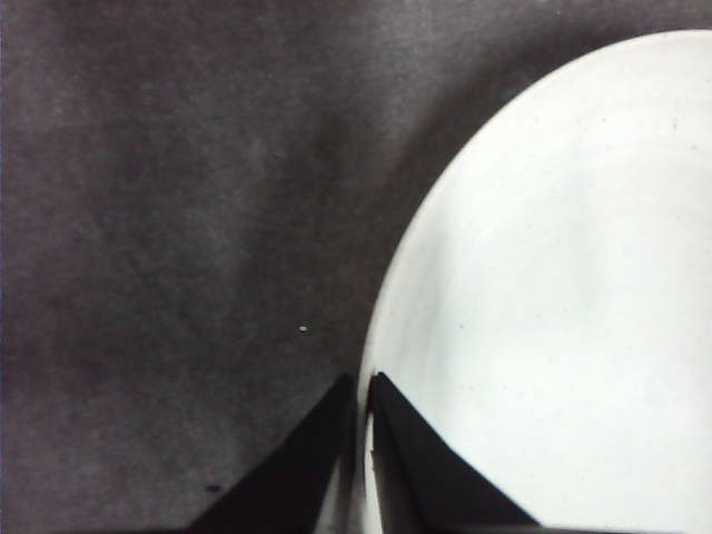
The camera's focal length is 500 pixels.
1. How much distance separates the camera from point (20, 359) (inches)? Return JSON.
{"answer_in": 5.0}
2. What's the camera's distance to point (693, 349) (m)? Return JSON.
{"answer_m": 0.156}
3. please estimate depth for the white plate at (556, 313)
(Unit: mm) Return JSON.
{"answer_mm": 148}
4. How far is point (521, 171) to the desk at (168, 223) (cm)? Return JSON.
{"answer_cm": 9.7}
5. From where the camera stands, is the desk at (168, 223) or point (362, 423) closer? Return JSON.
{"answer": "point (362, 423)"}
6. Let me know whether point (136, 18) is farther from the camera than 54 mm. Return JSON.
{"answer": true}
